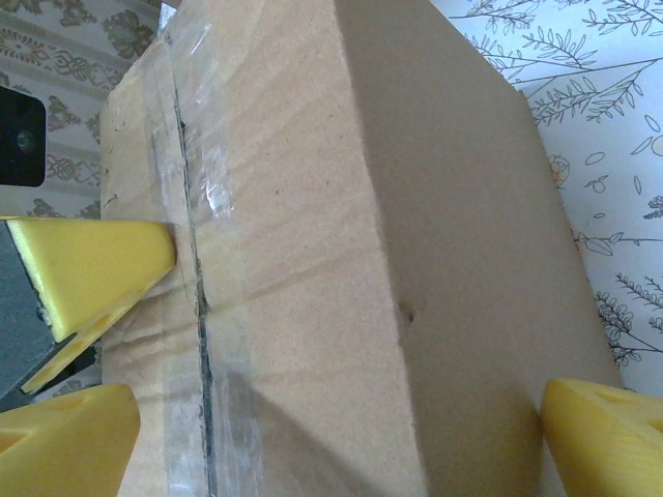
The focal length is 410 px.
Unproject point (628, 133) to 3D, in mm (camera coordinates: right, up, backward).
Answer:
(133, 52, -181)

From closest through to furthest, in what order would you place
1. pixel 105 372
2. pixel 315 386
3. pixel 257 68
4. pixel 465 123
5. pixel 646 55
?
pixel 315 386, pixel 257 68, pixel 465 123, pixel 105 372, pixel 646 55

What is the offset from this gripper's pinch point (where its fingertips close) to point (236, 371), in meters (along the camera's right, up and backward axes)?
(-0.024, 0.007, -0.001)

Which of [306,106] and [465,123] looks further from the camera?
[465,123]

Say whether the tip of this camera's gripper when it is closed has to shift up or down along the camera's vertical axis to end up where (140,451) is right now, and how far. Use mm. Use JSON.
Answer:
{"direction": "down", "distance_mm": 28}

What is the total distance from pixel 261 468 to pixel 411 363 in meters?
0.045

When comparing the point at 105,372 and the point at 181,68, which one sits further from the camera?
the point at 105,372

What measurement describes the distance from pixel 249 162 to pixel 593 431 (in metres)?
0.092

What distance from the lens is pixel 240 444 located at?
0.091 metres

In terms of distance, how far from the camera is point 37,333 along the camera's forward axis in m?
0.105

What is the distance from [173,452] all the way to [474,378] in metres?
0.086

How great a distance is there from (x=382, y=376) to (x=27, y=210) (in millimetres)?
647

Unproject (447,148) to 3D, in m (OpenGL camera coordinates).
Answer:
(0.028, 0.025, -0.102)

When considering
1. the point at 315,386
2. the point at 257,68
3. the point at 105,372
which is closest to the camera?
the point at 315,386

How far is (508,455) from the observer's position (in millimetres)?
80

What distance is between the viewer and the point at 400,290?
68 mm

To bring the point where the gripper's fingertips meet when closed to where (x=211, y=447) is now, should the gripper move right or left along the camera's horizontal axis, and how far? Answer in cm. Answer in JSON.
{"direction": "left", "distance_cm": 3.1}

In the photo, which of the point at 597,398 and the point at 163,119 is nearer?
the point at 597,398

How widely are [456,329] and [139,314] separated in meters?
0.105

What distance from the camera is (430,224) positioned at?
83 millimetres

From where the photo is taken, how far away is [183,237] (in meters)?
0.117

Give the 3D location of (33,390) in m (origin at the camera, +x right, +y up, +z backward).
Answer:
(-0.088, -0.042, -0.117)

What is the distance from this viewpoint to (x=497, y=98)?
0.528ft

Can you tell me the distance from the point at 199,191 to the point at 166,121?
0.116 feet

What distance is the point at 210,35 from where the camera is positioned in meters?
0.114

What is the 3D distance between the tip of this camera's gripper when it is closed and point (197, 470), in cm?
4.3

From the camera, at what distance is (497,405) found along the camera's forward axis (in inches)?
3.24
